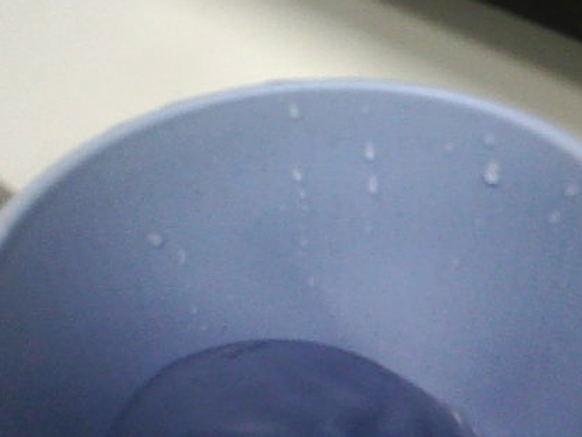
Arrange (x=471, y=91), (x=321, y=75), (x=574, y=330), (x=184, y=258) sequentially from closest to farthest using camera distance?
(x=574, y=330) → (x=184, y=258) → (x=471, y=91) → (x=321, y=75)

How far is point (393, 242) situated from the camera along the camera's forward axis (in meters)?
0.124

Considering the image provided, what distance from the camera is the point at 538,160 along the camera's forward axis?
0.099 meters

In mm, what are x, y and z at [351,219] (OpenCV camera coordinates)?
(11, 0, 124)

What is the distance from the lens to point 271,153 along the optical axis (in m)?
0.117

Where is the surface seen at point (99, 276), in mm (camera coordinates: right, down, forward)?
(-29, 9, 108)

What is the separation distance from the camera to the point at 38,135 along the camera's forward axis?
58.3cm

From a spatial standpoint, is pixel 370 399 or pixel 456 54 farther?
pixel 456 54

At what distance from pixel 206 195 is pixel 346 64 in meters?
0.304

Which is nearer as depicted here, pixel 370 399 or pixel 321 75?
pixel 370 399

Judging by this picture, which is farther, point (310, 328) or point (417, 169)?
point (310, 328)

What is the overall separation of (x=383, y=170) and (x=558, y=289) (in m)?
0.034

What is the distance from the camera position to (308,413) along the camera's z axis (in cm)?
13.2

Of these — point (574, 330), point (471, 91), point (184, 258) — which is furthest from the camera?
point (471, 91)

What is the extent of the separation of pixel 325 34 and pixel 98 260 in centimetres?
32.7

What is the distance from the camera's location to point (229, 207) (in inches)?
4.72

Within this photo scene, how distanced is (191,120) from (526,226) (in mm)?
54

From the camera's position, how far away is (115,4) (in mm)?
500

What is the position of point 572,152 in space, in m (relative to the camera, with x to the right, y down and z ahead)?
(0.039, -0.009, 0.094)

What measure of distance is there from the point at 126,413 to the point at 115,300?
0.021 metres

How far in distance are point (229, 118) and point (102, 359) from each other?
0.142 ft

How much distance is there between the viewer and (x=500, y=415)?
4.67 inches

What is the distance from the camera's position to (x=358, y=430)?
131mm
